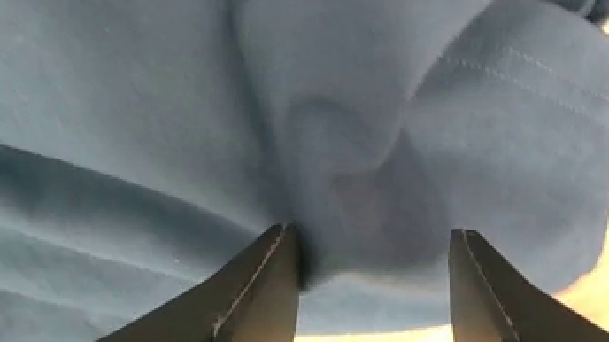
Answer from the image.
In which direction and by how much should the end effector translate sideways to align with the fabric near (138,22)? Report lengths in inches. -> left: 1.8
How far forward until the jaws are level with the fabric? Report lengths in inches. Leave out the unit. -> 1.0
